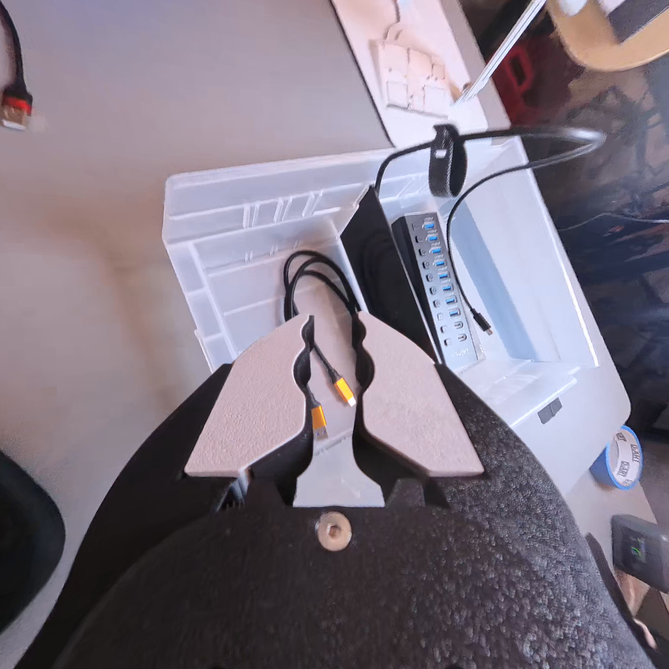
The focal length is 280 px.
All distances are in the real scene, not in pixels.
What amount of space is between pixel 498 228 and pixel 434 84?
20.6 centimetres

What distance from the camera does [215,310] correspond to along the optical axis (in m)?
0.19

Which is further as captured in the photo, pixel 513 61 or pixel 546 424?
pixel 513 61

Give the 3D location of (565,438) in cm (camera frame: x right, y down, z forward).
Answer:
(30.5, 13.7, 37.1)

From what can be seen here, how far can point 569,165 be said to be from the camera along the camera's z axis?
1712 millimetres

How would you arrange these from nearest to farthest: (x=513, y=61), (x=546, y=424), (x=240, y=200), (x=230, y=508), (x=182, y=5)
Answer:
(x=230, y=508), (x=240, y=200), (x=182, y=5), (x=546, y=424), (x=513, y=61)

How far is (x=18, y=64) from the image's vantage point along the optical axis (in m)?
0.20

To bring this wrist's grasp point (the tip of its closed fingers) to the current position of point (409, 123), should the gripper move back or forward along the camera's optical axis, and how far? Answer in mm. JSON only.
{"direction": "forward", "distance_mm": 186}

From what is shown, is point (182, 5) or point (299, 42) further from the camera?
point (299, 42)

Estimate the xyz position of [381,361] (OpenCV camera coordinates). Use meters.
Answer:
(0.016, 0.009, 0.096)

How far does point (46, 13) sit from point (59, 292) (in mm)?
220

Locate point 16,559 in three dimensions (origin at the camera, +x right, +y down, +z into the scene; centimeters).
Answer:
(-18.6, 13.1, 16.4)

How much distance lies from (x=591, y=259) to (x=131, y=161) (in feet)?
6.50

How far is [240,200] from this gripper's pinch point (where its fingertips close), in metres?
0.10

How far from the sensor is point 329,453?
0.26 metres

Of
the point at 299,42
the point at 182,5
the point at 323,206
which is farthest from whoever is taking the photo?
the point at 299,42

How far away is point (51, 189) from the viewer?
20.6 centimetres

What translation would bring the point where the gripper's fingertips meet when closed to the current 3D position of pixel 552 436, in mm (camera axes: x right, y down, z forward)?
(282, 140, 218)

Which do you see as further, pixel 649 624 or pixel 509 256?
pixel 649 624

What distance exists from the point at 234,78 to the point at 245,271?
187mm

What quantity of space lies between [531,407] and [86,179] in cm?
38.4

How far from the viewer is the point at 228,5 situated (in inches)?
10.64

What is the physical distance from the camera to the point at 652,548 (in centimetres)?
39.2

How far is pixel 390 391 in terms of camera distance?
3.31 inches

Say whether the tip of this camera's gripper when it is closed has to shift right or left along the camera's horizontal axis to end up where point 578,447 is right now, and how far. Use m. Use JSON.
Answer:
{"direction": "right", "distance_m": 0.329}

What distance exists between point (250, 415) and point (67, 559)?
0.746 ft

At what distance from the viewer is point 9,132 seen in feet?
0.66
